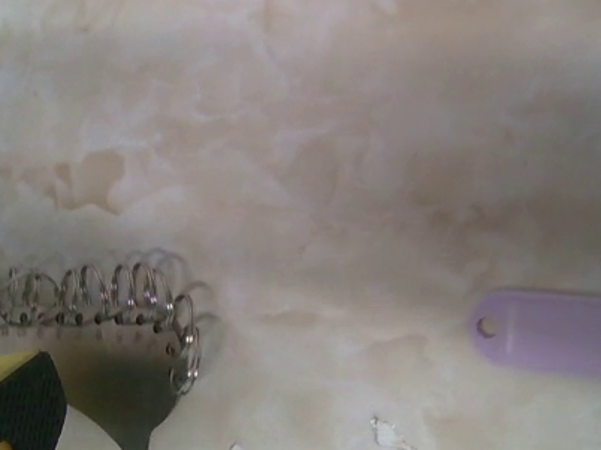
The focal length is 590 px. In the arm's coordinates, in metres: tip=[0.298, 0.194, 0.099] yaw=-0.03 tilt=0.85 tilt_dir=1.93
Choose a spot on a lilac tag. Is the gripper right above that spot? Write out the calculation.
Lilac tag: at (558, 332)
Spot straight below the gripper: (468, 365)
Offset right in the picture ≈ 0.027 m
Offset up in the picture ≈ 0.009 m
Picture right, in the arm's axes = (cos(yaw), sin(yaw)) = (cos(-0.03), sin(-0.03)) = (1.000, -0.030)
Picture up, in the arm's axes = (-sin(yaw), cos(yaw)) = (0.030, 1.000)
Move = offset right × picture right + offset up × picture up = 0.027 × (1.000, -0.030) + 0.009 × (0.030, 1.000) = (0.027, 0.008) m
New position = tip + move = (0.298, 0.194) + (0.027, 0.008) = (0.325, 0.202) m
Distance to move = √(0.027² + 0.008²) = 0.028 m
Lined up (within 0.02 m)? 0.028 ≥ 0.02, so no
